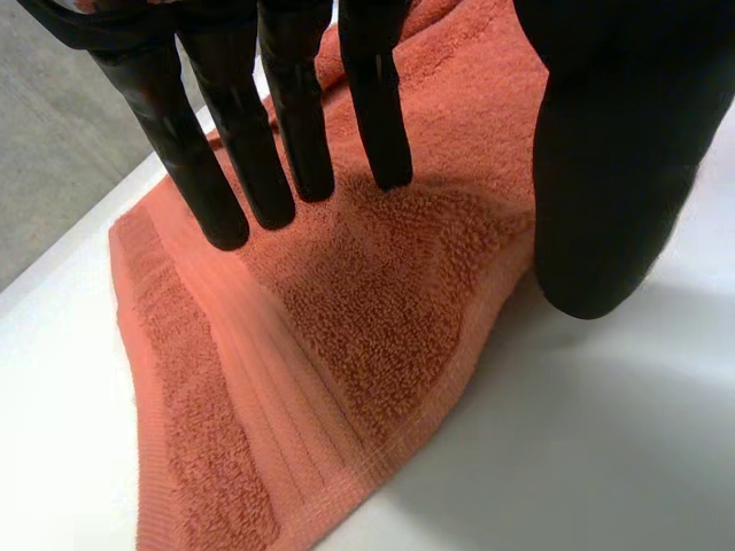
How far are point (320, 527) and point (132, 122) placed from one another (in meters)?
0.683

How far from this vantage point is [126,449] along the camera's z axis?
0.178 metres

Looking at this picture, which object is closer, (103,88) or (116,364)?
(116,364)

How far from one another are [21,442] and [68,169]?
491mm

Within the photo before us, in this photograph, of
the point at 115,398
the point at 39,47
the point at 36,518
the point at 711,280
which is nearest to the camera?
the point at 711,280

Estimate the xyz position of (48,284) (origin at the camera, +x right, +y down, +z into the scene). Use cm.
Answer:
(-31.8, 0.5, 44.4)

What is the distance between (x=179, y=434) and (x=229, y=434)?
0.080 ft

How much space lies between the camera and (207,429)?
159mm

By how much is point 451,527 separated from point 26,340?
38.3 cm

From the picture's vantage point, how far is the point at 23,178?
1.878 ft

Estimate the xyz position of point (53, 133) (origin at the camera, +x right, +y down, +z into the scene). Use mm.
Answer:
(-413, -191, 585)

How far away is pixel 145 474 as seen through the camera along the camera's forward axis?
0.160 meters

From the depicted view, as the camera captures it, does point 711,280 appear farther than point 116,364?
No

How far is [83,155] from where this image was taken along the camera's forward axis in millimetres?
609

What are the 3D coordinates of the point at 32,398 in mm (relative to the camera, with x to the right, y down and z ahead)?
(-197, 70, 262)

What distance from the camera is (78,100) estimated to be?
596 mm

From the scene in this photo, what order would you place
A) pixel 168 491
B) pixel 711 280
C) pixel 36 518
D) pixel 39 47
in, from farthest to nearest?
pixel 39 47 > pixel 36 518 > pixel 168 491 > pixel 711 280

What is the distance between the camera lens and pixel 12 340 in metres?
0.375

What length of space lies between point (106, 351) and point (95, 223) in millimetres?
343

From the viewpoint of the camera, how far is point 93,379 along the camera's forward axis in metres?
0.237

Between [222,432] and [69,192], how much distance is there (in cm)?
60.0

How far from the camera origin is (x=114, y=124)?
62.7 cm

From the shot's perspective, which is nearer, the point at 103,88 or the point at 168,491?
the point at 168,491
